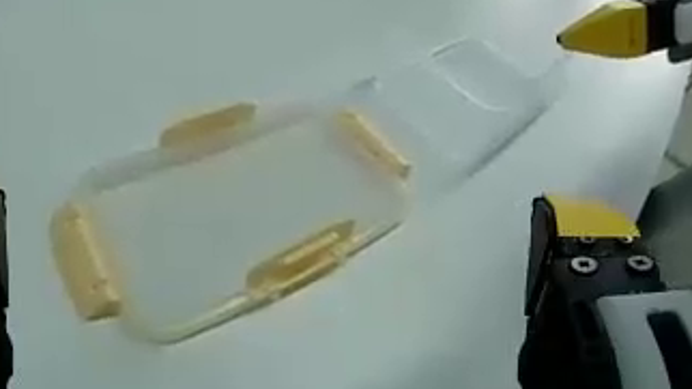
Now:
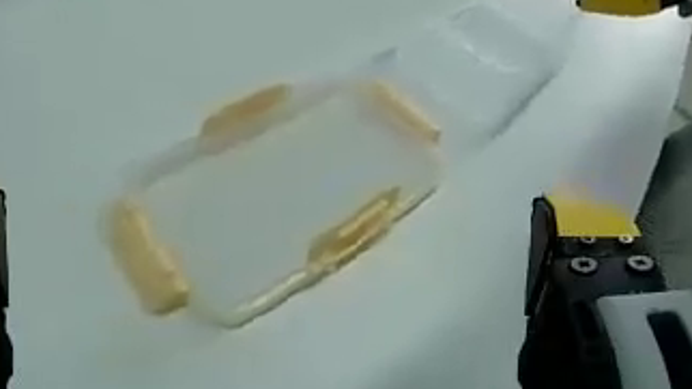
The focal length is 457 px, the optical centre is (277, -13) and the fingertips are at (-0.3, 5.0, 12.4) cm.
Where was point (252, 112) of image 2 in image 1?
[214, 129]
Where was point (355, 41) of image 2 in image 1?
[334, 68]
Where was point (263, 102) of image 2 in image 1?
[225, 119]
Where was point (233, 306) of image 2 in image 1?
[165, 323]
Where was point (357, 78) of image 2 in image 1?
[331, 104]
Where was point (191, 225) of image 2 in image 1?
[136, 237]
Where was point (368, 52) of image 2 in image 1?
[348, 79]
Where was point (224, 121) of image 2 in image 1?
[185, 134]
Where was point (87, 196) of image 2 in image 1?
[47, 196]
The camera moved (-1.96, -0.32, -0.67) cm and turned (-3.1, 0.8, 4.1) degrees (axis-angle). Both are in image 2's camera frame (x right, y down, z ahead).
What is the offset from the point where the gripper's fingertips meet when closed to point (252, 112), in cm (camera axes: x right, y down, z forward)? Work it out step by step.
In image 1: (214, 129)
Lens distortion: small
With the camera's turn undone = (214, 129) rotated by (3.1, -0.8, -4.1) degrees = (218, 107)
Disparity in x = 218 - 252 = -34 px
Pixels from centre = 218 - 277 = -59 px
Depth = (focal length * move right - pixels from centre * move ahead) / disparity = (457 * (-1.96) - (-59) * (-0.67)) / (-34) = (-895.72 - 39.53) / (-34) = -935.25 / (-34) = 27.5 cm
Right of the camera: about -1.5 cm
Down from the camera: about 7.7 cm
Offset = (right, down, depth) - fingertips = (-1.5, 7.7, 27.5) - (-0.3, 5.0, 12.4) = (-1.2, 2.7, 15.1) cm
Would closing now pinch that exact spot? no
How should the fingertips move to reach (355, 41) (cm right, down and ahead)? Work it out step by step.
In image 1: (334, 68)
Lens distortion: small
With the camera's turn undone = (334, 68) rotated by (3.1, -0.8, -4.1) degrees = (332, 39)
Disparity in x = 332 - 355 = -23 px
Pixels from centre = 332 - 277 = 55 px
Depth = (focal length * move right - pixels from centre * move ahead) / disparity = (457 * (-1.96) - 55 * (-0.67)) / (-23) = (-895.72 - (-36.85)) / (-23) = -858.87 / (-23) = 37.3 cm
Right of the camera: about 6.5 cm
Down from the camera: about 4.5 cm
Offset = (right, down, depth) - fingertips = (6.5, 4.5, 37.3) - (-0.3, 5.0, 12.4) = (6.8, -0.5, 24.9) cm
Would closing now pinch that exact spot? no
